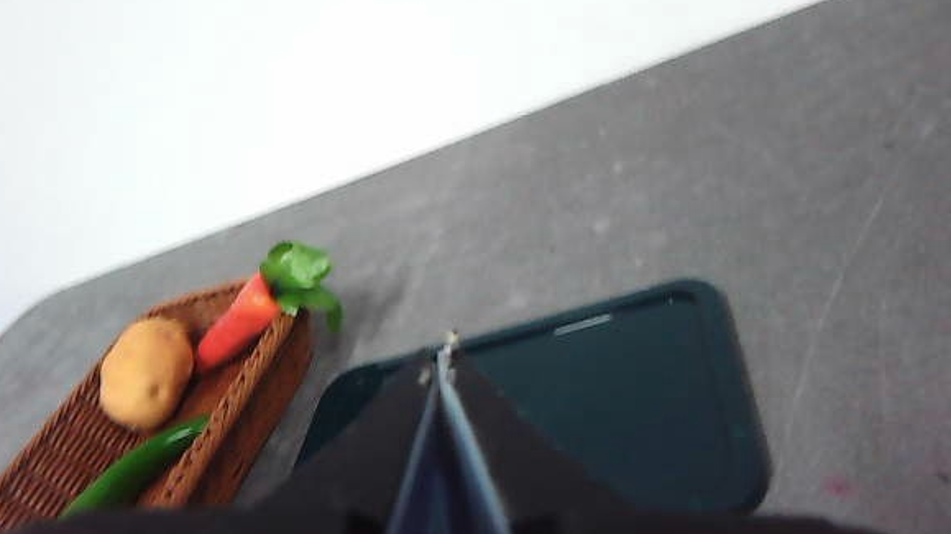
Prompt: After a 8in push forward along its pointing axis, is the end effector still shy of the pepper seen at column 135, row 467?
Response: yes

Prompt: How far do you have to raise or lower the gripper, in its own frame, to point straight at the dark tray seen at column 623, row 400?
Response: down: 6.0in

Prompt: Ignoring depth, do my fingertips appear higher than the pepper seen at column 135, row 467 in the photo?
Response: yes

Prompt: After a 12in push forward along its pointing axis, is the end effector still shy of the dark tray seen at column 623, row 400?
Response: no

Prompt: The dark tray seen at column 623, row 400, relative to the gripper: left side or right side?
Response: right

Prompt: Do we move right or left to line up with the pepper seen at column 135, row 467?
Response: left

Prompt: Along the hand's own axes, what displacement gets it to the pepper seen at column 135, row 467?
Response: left: 8.0in, down: 10.2in and forward: 11.8in

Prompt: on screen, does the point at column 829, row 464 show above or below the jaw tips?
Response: below

